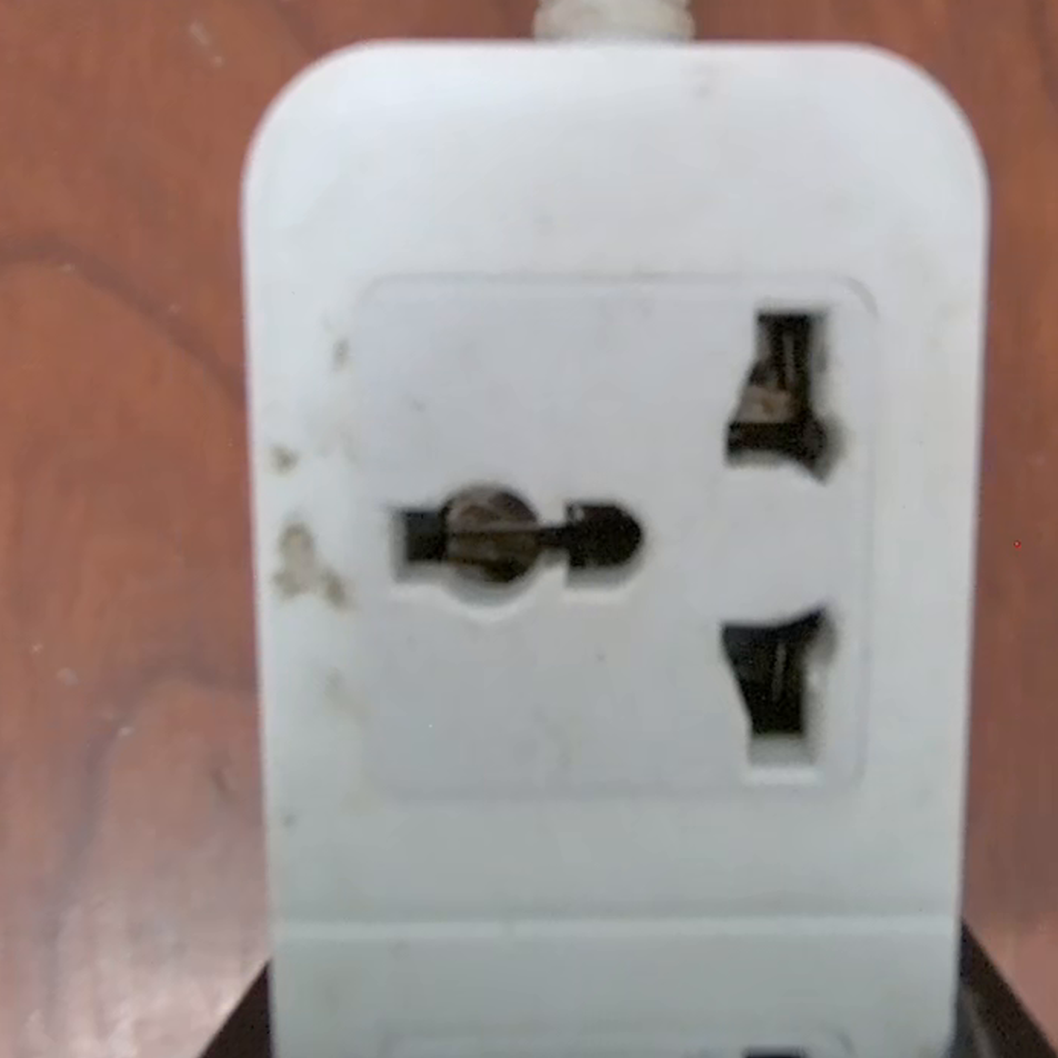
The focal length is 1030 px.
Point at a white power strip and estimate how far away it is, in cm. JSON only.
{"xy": [612, 274], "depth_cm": 6.5}
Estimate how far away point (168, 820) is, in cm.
10.1
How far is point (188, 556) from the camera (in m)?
0.098
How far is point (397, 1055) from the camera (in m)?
0.069
